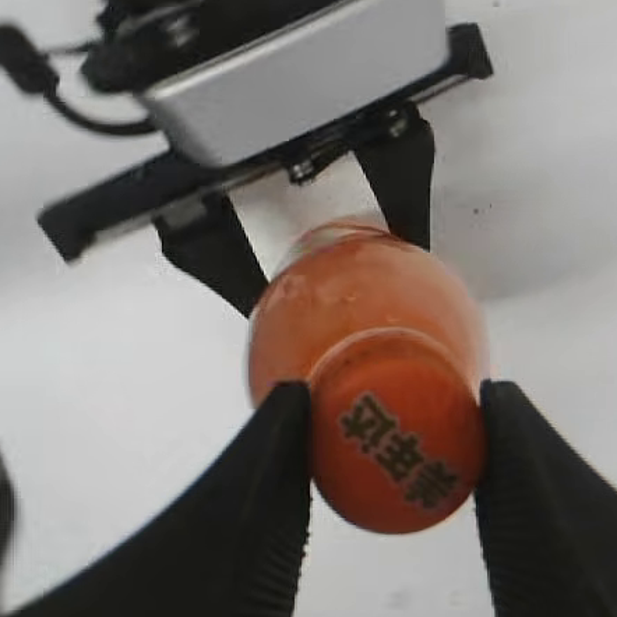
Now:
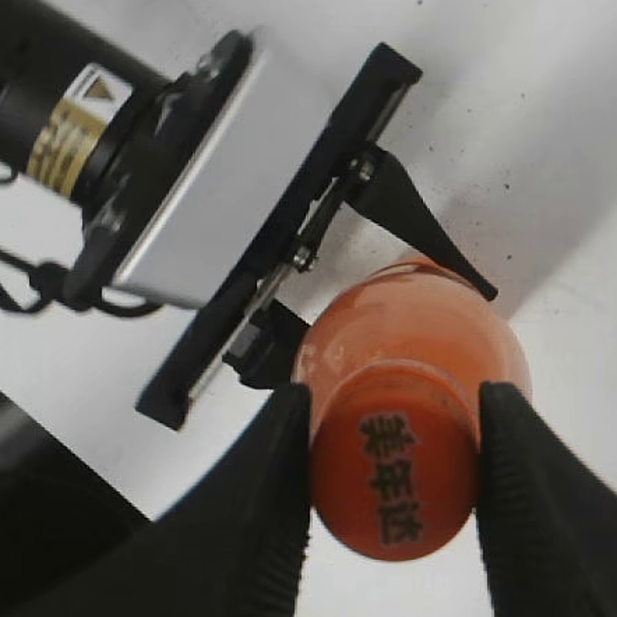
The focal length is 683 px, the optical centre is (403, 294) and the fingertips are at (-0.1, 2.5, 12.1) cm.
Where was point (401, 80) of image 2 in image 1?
[472, 67]
